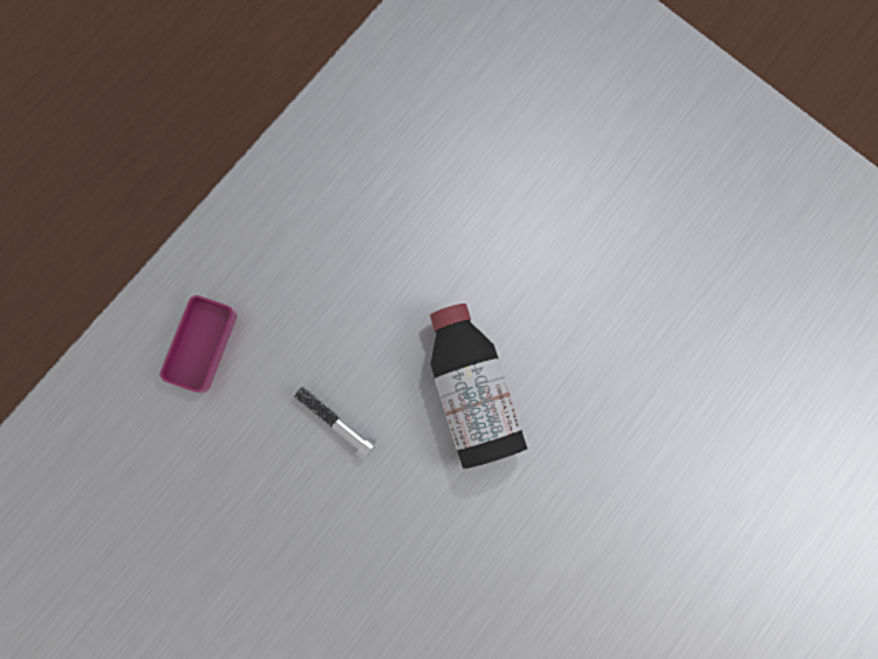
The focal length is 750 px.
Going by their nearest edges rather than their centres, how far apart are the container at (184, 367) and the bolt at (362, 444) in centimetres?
6.5 cm
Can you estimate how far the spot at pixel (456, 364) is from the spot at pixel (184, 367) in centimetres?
21.5 cm
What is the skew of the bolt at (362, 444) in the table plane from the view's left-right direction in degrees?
39 degrees
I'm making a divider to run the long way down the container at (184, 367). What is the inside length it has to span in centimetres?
6.7 cm
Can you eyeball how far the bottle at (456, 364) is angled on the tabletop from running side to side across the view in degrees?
73 degrees
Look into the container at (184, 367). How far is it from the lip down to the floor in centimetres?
1.3 cm
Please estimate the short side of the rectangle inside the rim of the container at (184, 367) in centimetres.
3.2 cm
